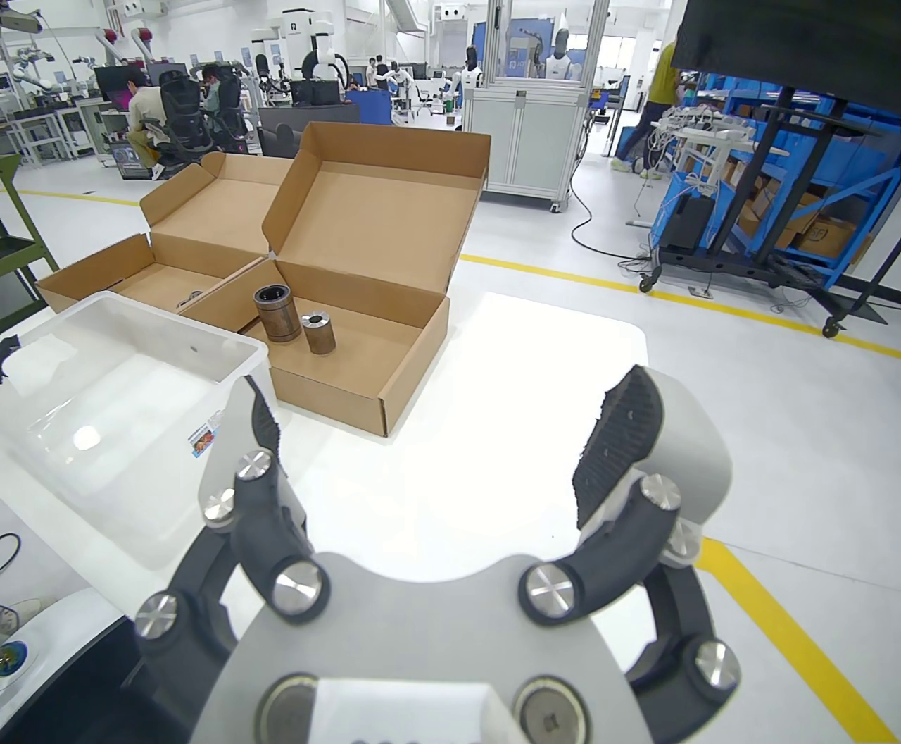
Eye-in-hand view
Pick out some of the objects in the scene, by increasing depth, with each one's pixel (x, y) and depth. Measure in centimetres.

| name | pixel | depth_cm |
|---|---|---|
| clear plastic bin | [113, 403] | 41.2 |
| metal cylinder | [317, 326] | 44.6 |
| metal cylinder | [275, 305] | 45.8 |
| open cardboard box | [367, 227] | 53.0 |
| open cardboard box | [205, 221] | 64.0 |
| black rolling stand | [768, 266] | 168.0 |
| white metal cabinet | [535, 125] | 232.2 |
| black office chair | [185, 127] | 273.2 |
| black monitor | [155, 70] | 273.8 |
| black monitor | [112, 81] | 280.5 |
| black monitor | [303, 92] | 281.6 |
| black office chair | [229, 129] | 312.4 |

